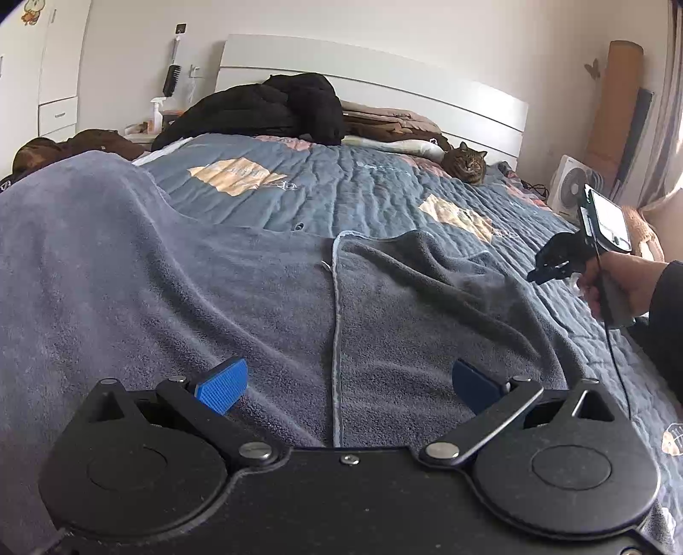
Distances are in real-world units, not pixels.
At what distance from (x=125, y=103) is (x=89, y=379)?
6.480 feet

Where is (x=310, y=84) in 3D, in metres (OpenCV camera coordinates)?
(-0.159, -0.817, 1.140)

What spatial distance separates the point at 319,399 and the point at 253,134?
3.685ft

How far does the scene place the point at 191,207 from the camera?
0.47 meters

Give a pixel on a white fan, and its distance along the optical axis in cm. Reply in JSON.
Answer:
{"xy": [569, 186], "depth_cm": 140.7}

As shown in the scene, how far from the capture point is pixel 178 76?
130.2 centimetres

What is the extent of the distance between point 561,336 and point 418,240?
0.23 m

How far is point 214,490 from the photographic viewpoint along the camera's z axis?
0.149 ft

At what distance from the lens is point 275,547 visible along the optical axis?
0.117ft

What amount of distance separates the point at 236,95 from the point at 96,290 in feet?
3.92

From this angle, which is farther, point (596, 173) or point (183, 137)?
point (596, 173)

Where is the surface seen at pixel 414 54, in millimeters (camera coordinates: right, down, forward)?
(340, -1172, 1318)

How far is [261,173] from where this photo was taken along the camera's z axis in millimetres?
680

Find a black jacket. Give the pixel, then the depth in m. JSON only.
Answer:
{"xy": [273, 110], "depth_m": 1.083}

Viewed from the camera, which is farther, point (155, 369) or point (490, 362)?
point (490, 362)

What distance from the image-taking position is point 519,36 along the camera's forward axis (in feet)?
3.98

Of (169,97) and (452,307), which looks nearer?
(452,307)

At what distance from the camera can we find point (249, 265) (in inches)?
13.75

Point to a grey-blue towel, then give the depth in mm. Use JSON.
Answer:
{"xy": [213, 299], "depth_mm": 289}

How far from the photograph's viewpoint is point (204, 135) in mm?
1010
